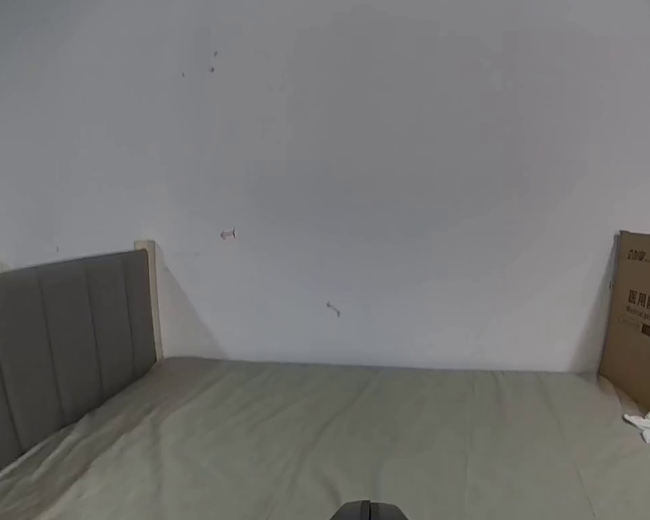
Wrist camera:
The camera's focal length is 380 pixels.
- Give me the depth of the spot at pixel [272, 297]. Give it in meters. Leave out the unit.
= 1.153
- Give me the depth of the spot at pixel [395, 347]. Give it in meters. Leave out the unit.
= 1.118
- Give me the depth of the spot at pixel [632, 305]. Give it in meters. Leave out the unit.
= 0.895
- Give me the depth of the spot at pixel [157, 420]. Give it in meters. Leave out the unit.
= 0.724
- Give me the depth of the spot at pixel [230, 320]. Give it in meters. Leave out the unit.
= 1.173
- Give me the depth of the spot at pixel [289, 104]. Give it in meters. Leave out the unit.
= 1.110
